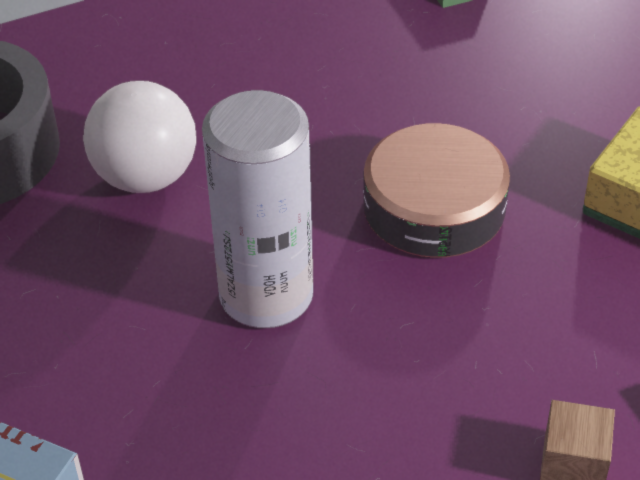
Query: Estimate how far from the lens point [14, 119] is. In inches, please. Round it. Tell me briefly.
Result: It's 32 inches away.
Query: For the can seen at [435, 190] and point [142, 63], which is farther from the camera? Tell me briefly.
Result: It would be point [142, 63].
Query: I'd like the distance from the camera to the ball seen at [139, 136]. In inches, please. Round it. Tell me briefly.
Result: It's about 31 inches away.
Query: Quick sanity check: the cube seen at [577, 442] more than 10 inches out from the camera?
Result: Yes
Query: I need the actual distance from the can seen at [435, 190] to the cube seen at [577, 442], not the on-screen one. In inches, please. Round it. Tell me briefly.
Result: 7 inches
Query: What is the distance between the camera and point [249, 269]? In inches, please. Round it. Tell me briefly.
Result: Maybe 28 inches.
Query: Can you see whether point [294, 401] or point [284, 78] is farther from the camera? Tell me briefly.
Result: The more distant is point [284, 78].
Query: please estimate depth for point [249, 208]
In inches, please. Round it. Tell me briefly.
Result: Close to 27 inches.
